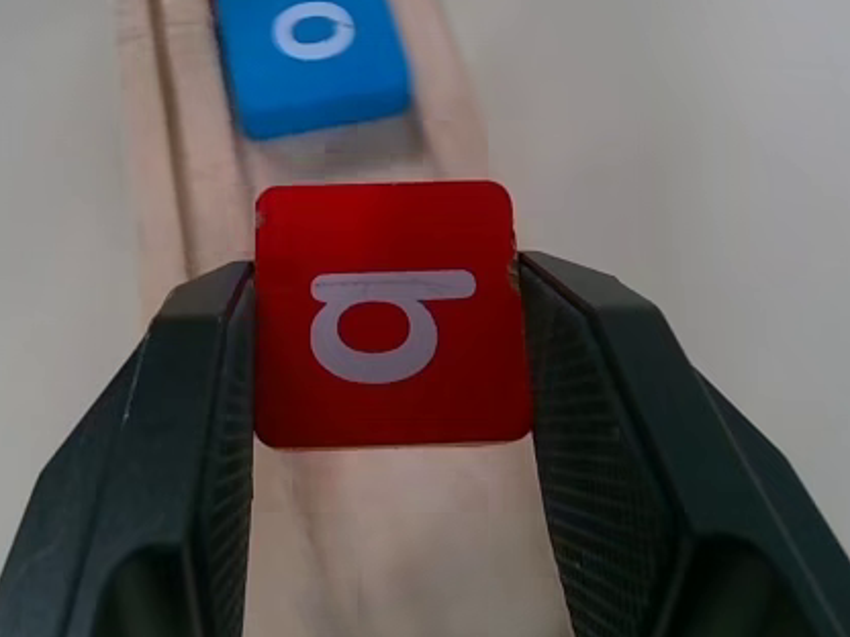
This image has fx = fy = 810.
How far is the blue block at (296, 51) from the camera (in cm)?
14.0
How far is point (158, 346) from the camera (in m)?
0.074
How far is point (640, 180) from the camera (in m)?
0.141
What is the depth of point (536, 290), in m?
0.092
